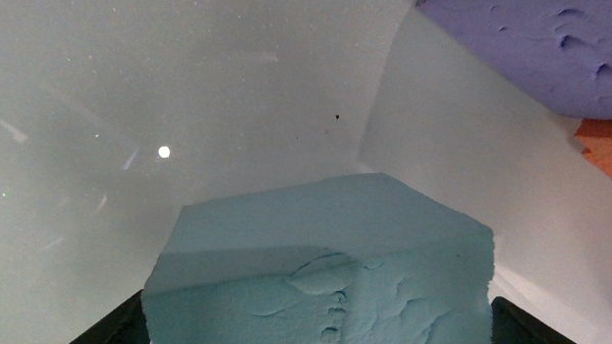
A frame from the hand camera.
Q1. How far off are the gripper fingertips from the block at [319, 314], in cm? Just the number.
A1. 2.9

